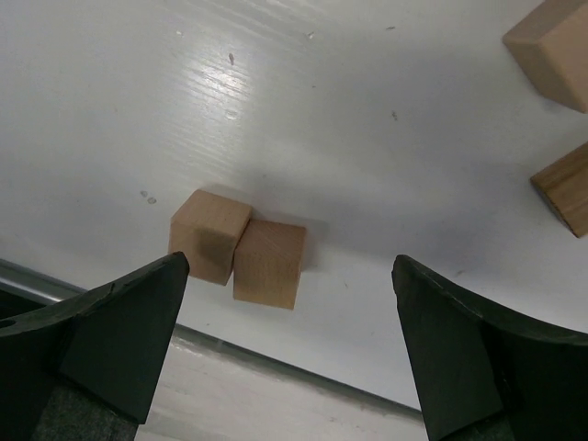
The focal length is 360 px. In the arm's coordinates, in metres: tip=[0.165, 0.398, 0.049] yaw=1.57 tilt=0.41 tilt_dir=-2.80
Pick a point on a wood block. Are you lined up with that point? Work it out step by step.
Wood block: pixel (209, 224)
Going straight down, the gripper lands at: (297, 236)
Error right in the image ≈ -0.040 m
Error up in the image ≈ 0.007 m
Image right, in the arm's axes = (cos(yaw), sin(yaw)) = (cos(1.57), sin(1.57)) = (0.001, 1.000)
Image up, in the arm's axes = (-sin(yaw), cos(yaw)) = (-1.000, 0.001)
Move = error right × image right + error up × image up = -0.040 × (0.001, 1.000) + 0.007 × (-1.000, 0.001) = (-0.007, -0.040) m
Goal = tip + move = (0.165, 0.398) + (-0.007, -0.040) = (0.158, 0.358) m
Length of the move = √((-0.007)² + (-0.040)²) = 0.041 m
Lined up (within 0.02 m)? 0.041 ≥ 0.02, so no
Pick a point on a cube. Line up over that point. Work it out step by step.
Cube: pixel (548, 43)
Going straight down, the gripper lands at: (297, 236)
Error right in the image ≈ 0.080 m
Error up in the image ≈ 0.082 m
Image right, in the arm's axes = (cos(yaw), sin(yaw)) = (cos(1.57), sin(1.57)) = (0.001, 1.000)
Image up, in the arm's axes = (-sin(yaw), cos(yaw)) = (-1.000, 0.001)
Move = error right × image right + error up × image up = 0.080 × (0.001, 1.000) + 0.082 × (-1.000, 0.001) = (-0.082, 0.080) m
Goal = tip + move = (0.165, 0.398) + (-0.082, 0.080) = (0.083, 0.478) m
Length of the move = √((-0.082)² + 0.080²) = 0.115 m
Already lined up (within 0.02 m)? 0.115 ≥ 0.02, so no
